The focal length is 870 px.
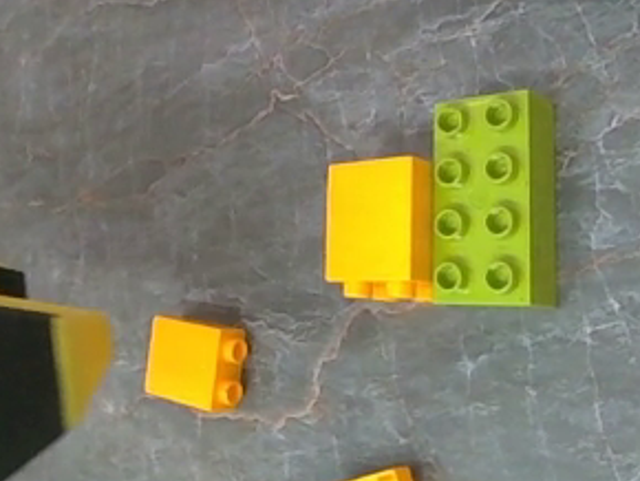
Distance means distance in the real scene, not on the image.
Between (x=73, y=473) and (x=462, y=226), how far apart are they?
234 mm

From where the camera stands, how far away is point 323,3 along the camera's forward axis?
33.5cm

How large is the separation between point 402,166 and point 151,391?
0.490ft

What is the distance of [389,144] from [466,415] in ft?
0.31

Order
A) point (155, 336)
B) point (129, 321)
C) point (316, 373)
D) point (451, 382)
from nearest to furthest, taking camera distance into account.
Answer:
1. point (451, 382)
2. point (316, 373)
3. point (155, 336)
4. point (129, 321)

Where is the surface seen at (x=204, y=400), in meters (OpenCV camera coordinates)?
(-0.045, 0.061, 0.331)

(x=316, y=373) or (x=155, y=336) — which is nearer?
(x=316, y=373)

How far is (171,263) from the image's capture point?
1.221 ft

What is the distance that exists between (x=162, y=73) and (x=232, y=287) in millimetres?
110

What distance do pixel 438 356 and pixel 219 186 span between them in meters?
0.12

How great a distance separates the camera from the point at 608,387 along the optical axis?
0.26 meters

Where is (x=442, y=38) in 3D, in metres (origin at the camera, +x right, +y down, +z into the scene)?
(0.042, -0.070, 0.301)

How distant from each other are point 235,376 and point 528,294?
12.9 centimetres

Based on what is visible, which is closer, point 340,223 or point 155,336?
point 340,223

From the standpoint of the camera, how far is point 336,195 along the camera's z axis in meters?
0.28

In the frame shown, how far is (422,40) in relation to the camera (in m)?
0.31

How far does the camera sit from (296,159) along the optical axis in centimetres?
33.6

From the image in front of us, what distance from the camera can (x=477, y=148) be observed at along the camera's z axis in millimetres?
267

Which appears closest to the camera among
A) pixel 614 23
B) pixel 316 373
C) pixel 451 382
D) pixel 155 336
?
pixel 614 23

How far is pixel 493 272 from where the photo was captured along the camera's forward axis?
0.854 ft

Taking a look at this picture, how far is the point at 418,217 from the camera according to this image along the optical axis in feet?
0.88

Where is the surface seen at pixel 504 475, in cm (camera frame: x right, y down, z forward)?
(5.5, 7.1, 27.4)

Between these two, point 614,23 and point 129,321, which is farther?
point 129,321
